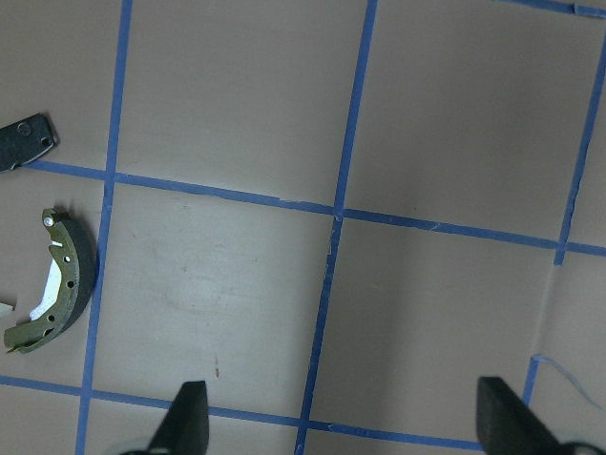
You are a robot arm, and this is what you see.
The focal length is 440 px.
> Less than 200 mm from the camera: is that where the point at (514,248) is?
Nope
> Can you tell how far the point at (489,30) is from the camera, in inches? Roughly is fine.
It's roughly 17 in from the lens.
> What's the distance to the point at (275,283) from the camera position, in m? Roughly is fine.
Around 0.47 m.
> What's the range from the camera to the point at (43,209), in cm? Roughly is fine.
Close to 46 cm.
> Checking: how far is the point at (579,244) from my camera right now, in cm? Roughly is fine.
Its depth is about 47 cm.
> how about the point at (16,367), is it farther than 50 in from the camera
Nope
